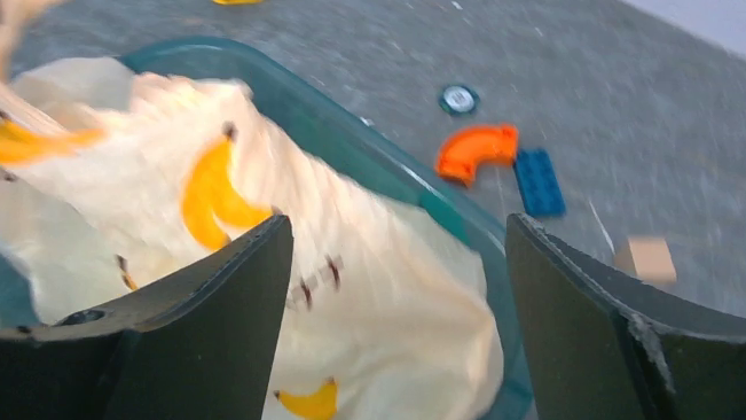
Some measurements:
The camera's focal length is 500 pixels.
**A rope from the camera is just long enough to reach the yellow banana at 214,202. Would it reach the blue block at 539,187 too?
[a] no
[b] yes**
[a] no

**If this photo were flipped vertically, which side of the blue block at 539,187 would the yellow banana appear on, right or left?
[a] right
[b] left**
[b] left

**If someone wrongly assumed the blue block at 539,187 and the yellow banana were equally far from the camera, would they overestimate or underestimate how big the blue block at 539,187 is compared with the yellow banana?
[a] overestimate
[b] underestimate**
[b] underestimate

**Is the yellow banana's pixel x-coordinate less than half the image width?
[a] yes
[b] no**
[a] yes

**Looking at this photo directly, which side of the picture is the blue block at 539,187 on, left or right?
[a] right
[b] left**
[a] right

